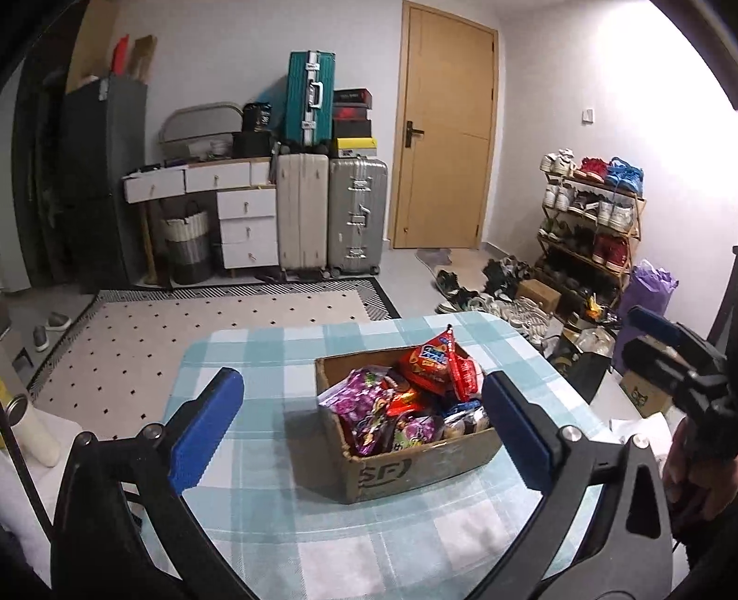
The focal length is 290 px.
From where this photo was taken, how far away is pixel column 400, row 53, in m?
1.55 m
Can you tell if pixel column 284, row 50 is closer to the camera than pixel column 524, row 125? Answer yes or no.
yes
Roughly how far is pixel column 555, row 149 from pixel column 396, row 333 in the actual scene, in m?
2.00 m
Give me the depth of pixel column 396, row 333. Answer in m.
0.58 m
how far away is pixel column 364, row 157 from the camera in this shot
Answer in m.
1.58 m
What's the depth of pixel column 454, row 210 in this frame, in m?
2.34 m
